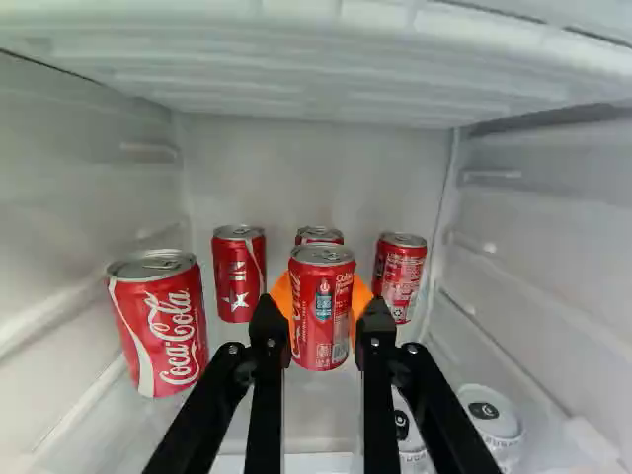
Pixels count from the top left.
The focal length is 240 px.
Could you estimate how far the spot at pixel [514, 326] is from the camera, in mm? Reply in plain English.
Roughly 244 mm.
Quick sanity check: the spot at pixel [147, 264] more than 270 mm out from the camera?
no
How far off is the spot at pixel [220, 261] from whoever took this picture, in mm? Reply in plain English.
Maybe 245 mm.
